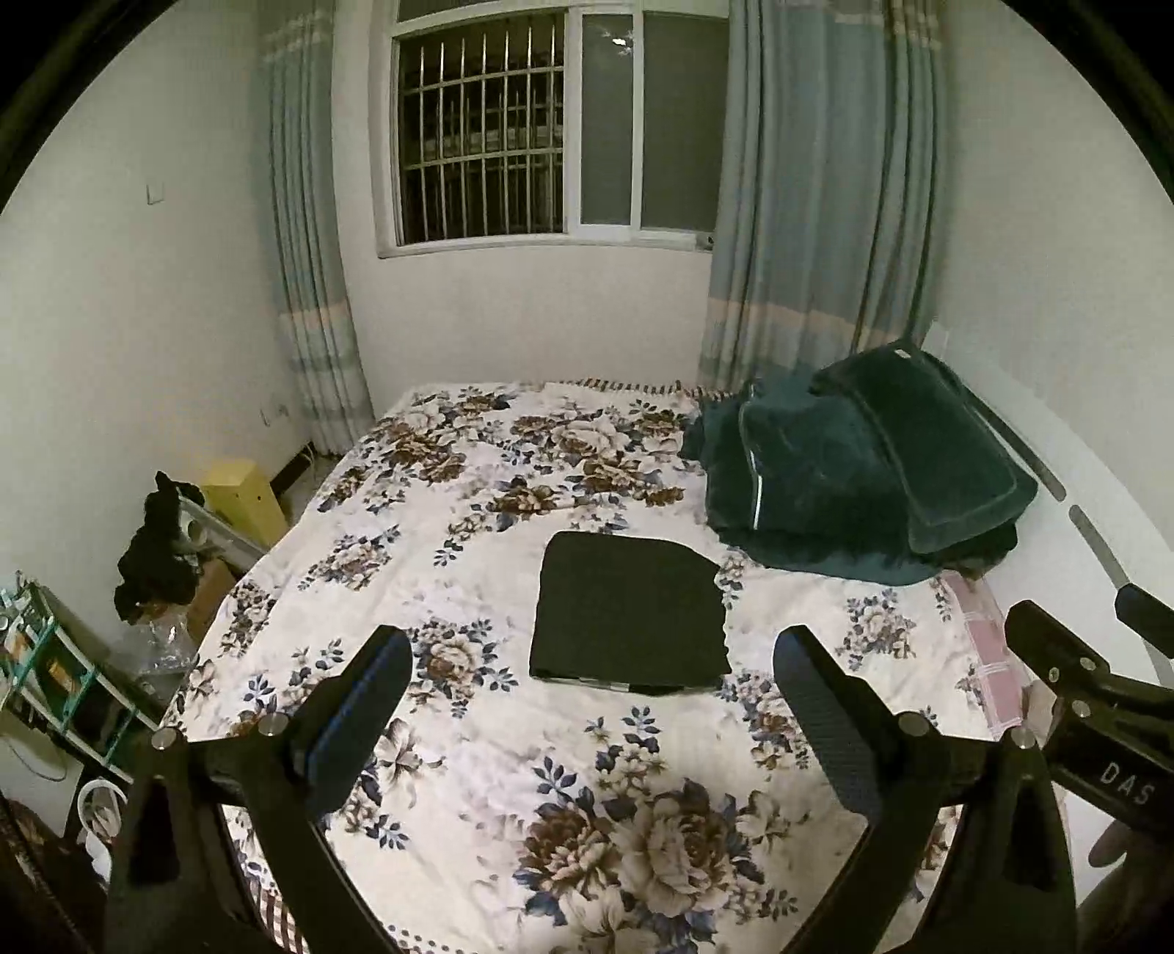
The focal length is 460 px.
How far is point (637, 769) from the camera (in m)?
0.527
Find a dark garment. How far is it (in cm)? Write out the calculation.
Location: (629, 610)
Endpoints: (539, 601), (723, 625)
Size in the image = √((723 - 539)² + (625 - 601)²) = 186 px
Real size ≈ 27.7 cm
Depth = focal length · real size / size in the image = 460 · 27.7 / 186 = 68.5 cm
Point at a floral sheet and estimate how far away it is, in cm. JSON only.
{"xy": [515, 813], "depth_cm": 46.8}
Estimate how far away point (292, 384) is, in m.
1.701
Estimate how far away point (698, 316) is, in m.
1.452
